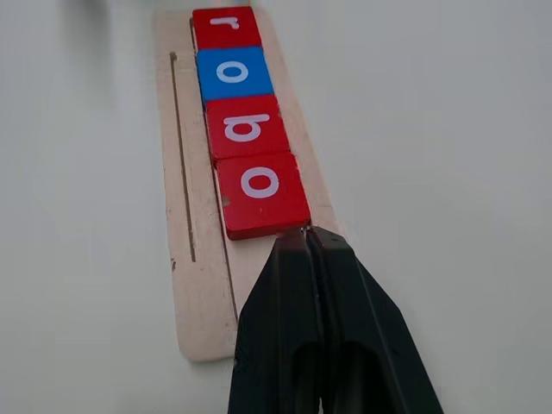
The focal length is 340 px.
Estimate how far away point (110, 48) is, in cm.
17.0
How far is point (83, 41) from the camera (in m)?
0.17
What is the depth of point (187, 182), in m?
0.14
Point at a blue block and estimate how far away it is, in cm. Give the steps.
Pixel: (230, 72)
Endpoints: (199, 76), (267, 67)
Apparent size = sqrt((267 - 199)^2 + (76 - 67)^2) = 69 px
Actual size ≈ 3.1 cm
Distance from the camera = focal length * actual size / apparent size = 340 * 3.1 / 69 = 15.3 cm
